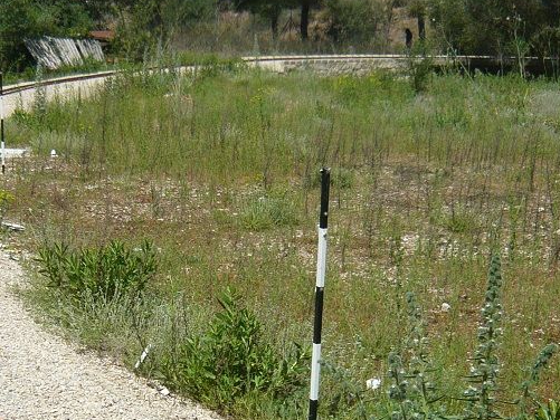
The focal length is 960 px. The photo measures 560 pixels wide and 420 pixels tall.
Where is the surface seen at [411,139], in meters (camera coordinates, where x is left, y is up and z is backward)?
(-2.98, 1.61, -22.38)

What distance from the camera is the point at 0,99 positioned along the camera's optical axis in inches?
1032

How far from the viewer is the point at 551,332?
11.2 m

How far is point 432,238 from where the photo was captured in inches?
573

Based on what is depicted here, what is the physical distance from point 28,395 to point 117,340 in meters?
1.56

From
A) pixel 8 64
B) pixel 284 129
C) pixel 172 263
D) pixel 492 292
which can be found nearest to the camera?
pixel 492 292

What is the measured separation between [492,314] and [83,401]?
153 inches

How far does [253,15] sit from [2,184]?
140 ft

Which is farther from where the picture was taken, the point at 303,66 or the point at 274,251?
the point at 303,66

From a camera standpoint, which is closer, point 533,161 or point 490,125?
point 533,161

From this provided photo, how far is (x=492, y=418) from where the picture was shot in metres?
7.10

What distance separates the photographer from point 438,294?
40.6ft

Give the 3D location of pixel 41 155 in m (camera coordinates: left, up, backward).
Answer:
(5.28, 1.20, -21.06)

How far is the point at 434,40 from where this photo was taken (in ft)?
120

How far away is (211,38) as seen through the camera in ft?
145

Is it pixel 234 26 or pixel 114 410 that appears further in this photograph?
pixel 234 26

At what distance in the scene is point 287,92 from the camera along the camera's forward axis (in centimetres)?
2851

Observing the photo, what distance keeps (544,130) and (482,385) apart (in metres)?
16.7

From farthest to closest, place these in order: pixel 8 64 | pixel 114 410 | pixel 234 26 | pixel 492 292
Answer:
1. pixel 234 26
2. pixel 8 64
3. pixel 114 410
4. pixel 492 292

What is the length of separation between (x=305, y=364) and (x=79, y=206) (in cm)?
900

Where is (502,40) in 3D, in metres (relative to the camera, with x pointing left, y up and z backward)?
(-7.94, 6.07, -35.63)

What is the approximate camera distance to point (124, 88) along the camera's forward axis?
2745 centimetres

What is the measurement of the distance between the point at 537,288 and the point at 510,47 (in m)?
24.3
